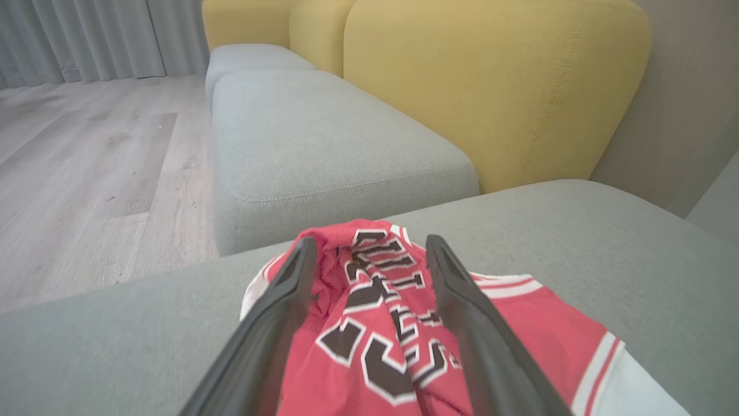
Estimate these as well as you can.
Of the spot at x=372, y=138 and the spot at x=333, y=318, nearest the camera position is the spot at x=333, y=318.
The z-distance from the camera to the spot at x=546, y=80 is 20.8 in.
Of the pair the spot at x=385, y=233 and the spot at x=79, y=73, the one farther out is the spot at x=79, y=73.
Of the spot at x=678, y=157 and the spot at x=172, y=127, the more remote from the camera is the spot at x=172, y=127.
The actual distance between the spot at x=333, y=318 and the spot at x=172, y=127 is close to 76.9 in.
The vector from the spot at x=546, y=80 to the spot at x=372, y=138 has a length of 14.2 in.
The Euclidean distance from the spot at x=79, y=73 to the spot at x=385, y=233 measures 155.2 in.
